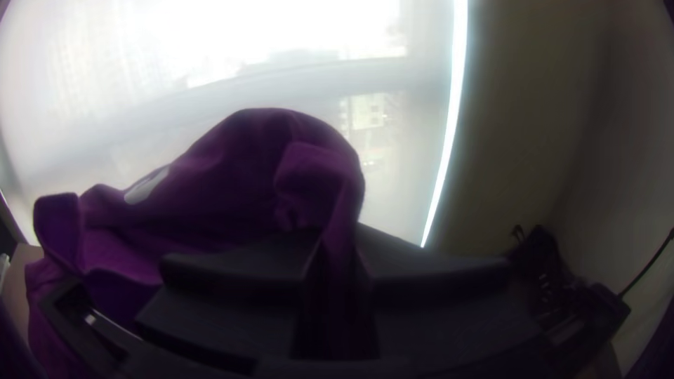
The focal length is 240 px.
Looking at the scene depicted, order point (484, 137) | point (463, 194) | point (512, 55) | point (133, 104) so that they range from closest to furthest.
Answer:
1. point (133, 104)
2. point (512, 55)
3. point (484, 137)
4. point (463, 194)

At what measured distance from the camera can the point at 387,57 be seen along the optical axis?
0.36 meters

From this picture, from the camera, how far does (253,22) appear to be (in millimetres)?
289

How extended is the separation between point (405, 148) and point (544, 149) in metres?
0.31

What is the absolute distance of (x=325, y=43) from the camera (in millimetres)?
330

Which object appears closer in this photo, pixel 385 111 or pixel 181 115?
pixel 181 115

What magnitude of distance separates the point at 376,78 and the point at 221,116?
260mm

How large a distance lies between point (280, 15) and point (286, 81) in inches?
4.02

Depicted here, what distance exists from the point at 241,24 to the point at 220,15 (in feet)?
0.12

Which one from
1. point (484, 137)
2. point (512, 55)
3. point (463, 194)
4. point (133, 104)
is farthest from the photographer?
point (463, 194)

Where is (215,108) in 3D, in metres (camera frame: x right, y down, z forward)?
(-0.193, -0.083, 0.342)

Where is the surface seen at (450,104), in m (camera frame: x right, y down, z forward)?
(0.227, -0.114, 0.439)

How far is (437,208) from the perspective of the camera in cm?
55.8

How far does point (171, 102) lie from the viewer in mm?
315

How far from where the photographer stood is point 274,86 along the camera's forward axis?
13.74 inches

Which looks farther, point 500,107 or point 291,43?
point 500,107

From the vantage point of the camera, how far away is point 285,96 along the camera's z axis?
0.36 metres

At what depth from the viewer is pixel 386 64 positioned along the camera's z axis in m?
0.37

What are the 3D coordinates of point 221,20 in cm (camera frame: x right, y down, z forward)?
(-16.7, -20.3, 27.4)

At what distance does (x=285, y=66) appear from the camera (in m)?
0.34

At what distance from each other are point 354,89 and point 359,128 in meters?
0.07

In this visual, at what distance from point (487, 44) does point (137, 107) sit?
0.63 metres

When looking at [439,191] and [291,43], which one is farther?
[439,191]
